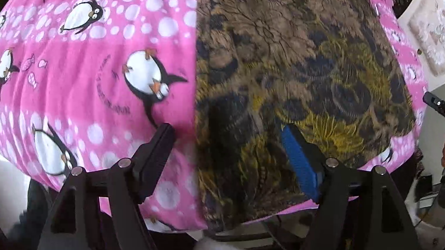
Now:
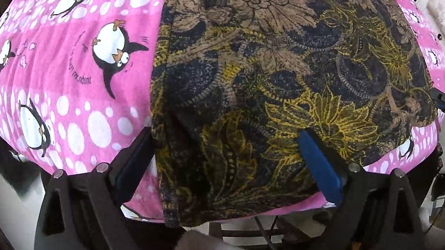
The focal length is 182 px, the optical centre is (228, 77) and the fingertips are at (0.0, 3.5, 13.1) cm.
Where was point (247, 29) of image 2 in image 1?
[266, 64]
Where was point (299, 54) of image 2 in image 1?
[303, 83]
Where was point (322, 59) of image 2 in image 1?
[320, 86]
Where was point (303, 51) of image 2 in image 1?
[305, 80]
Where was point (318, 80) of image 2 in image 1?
[318, 104]
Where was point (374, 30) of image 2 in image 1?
[361, 57]
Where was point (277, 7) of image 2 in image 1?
[285, 40]
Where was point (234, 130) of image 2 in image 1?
[262, 149]
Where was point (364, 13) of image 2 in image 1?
[353, 41]
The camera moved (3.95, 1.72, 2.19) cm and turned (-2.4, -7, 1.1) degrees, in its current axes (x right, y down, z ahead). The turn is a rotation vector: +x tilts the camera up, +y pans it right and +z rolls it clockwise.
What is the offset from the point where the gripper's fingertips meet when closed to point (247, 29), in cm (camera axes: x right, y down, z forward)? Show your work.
In image 1: (266, 64)
Lens distortion: small
With the camera's turn undone = (266, 64) rotated by (2.4, 7, -1.1) degrees = (290, 55)
Disparity in x = 290 - 247 = 43 px
Pixels from centre = 290 - 228 = 62 px
Depth = (focal length × move right - pixels from centre × move ahead) / disparity = (182 × 3.95 - 62 × 2.19) / 43 = (718.9 - 135.78) / 43 = 583.12 / 43 = 13.6 cm
Right of the camera = (x - centre x) × depth / focal length = (247 - 228) × 13.6 / 182 = 1.4 cm
Down from the camera = (y - centre y) × depth / focal length = (29 - 77) × 13.6 / 182 = -3.6 cm
From the fingertips = (right, down, depth) - fingertips = (1.4, -3.6, 13.6) - (0.0, 3.5, 13.1) = (1.4, -7.1, 0.5) cm
Between the fingers? no
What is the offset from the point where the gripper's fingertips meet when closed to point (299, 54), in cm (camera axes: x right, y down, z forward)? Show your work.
In image 1: (303, 83)
Lens distortion: small
With the camera's turn undone = (303, 83) rotated by (2.4, 7, -1.1) degrees = (331, 74)
Disparity in x = 331 - 299 = 32 px
Pixels from centre = 331 - 228 = 103 px
Depth = (focal length × move right - pixels from centre × move ahead) / disparity = (182 × 3.95 - 103 × 2.19) / 32 = (718.9 - 225.57) / 32 = 493.33 / 32 = 15.4 cm
Right of the camera ≈ 6.4 cm
Down from the camera ≈ -2.0 cm
From the fingertips = (right, down, depth) - fingertips = (6.4, -2.0, 15.4) - (0.0, 3.5, 13.1) = (6.4, -5.5, 2.3) cm
Between the fingers? no
